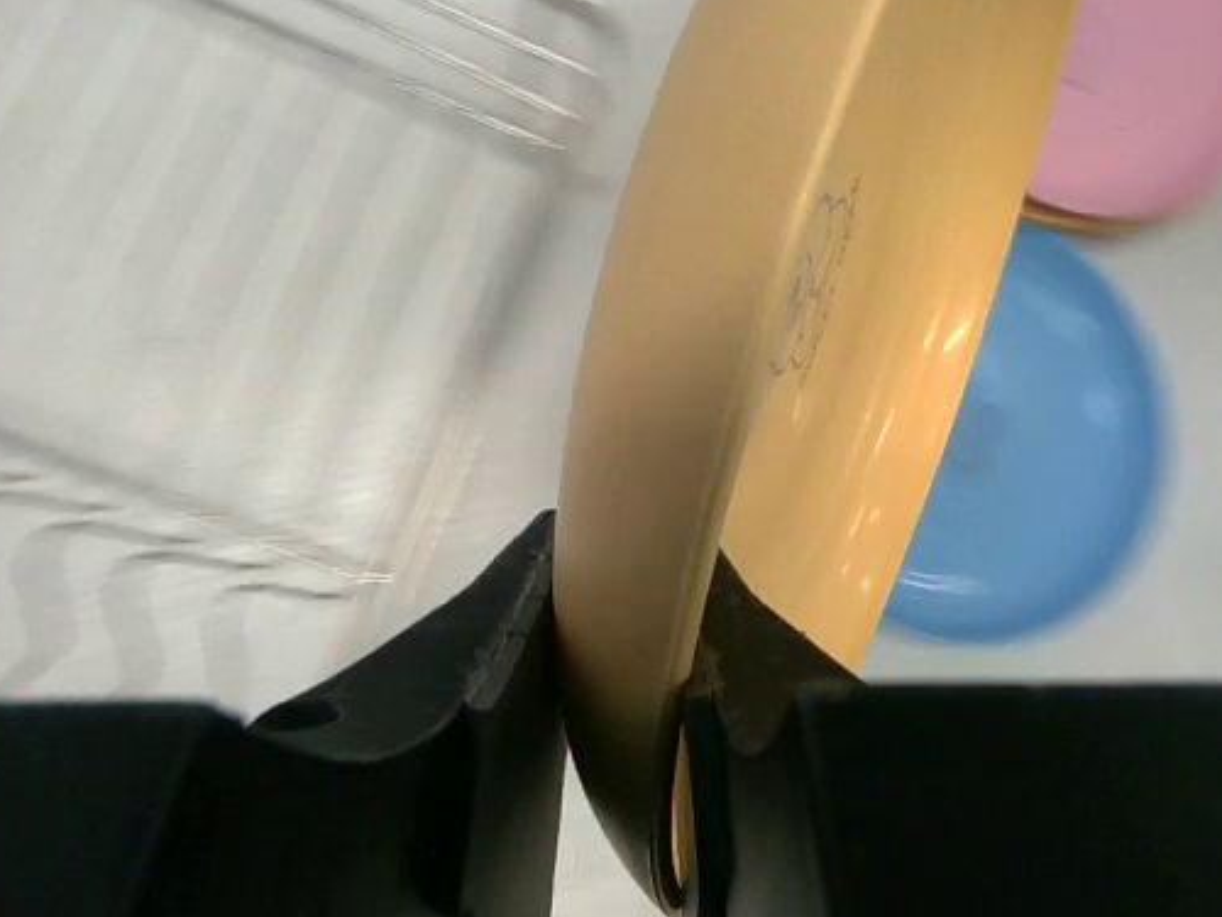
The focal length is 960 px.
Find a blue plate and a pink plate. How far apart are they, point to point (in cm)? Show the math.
Blue plate: at (1047, 480), depth: about 44.3 cm
Pink plate: at (1176, 59), depth: about 46.3 cm
Difference across the image: about 21.7 cm
Depth difference = 46.3 - 44.3 = 2.0 cm
Total distance = sqrt(difference across the image^2 + depth difference^2) = sqrt(21.7^2 + 2.0^2) = 21.8 cm
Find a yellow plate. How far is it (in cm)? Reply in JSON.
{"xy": [749, 397], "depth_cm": 8.0}
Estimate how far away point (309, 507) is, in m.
0.40
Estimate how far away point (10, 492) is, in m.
0.38
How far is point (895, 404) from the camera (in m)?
0.23
